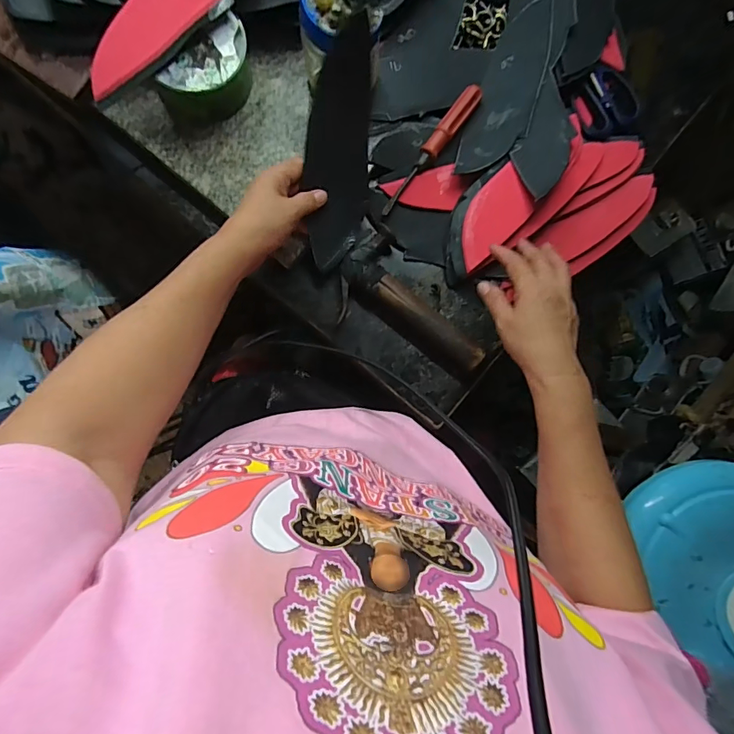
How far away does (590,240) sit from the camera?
1.632 feet

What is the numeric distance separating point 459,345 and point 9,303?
0.553 meters

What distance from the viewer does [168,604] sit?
17.4 centimetres

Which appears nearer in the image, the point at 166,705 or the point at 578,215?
the point at 166,705

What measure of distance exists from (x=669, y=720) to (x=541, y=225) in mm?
422

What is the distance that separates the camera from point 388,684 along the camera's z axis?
0.177 meters

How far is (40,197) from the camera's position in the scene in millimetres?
1131

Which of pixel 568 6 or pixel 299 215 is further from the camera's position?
pixel 568 6

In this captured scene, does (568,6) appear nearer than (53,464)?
No

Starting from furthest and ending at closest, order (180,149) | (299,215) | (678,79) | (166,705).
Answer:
(678,79) → (180,149) → (299,215) → (166,705)

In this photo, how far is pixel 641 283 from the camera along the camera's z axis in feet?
4.231

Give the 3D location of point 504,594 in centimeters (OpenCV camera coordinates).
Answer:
(7.0, 11.7, 22.8)

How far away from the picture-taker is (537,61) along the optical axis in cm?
50.1

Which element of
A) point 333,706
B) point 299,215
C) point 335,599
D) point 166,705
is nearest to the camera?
point 166,705

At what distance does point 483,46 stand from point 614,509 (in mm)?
523

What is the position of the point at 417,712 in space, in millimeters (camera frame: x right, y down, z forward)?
(19, 132, 170)

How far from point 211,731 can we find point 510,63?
62.2cm

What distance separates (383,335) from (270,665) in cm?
36.5

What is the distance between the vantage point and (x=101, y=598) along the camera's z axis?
6.89 inches

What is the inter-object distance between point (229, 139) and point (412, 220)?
217 mm

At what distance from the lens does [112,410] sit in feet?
0.896

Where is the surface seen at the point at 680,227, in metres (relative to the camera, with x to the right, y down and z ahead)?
(0.767, -0.340, 1.089)

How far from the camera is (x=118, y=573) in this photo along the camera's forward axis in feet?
0.619
